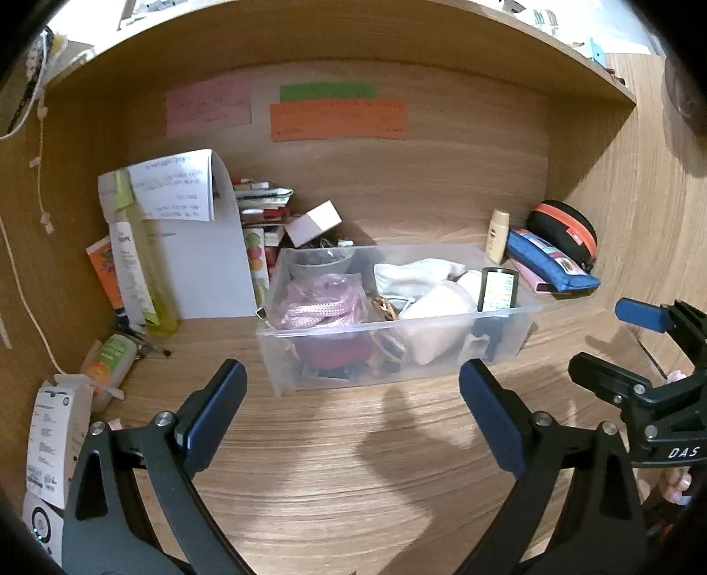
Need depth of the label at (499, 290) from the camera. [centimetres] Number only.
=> 23.6
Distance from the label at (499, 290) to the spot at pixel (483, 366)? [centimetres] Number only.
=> 16.6
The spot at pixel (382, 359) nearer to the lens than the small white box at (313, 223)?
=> Yes.
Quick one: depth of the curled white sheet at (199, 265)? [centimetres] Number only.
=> 29.5
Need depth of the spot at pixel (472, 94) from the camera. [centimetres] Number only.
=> 34.0
